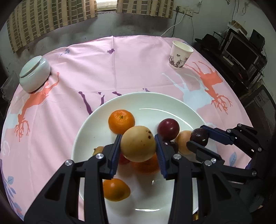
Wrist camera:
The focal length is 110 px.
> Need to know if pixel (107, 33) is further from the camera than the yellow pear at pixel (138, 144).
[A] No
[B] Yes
[B] Yes
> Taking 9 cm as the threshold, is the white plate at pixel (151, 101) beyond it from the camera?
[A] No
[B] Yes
[B] Yes
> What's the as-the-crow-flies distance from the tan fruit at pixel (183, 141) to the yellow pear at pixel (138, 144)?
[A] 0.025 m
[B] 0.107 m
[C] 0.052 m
[B] 0.107 m
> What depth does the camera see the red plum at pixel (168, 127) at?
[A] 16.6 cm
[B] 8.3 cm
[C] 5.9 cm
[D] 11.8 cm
[A] 16.6 cm
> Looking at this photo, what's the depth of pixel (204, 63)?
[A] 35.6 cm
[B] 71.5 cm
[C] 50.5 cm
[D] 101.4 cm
[A] 35.6 cm
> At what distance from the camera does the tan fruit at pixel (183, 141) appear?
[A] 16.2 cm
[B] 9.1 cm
[A] 16.2 cm
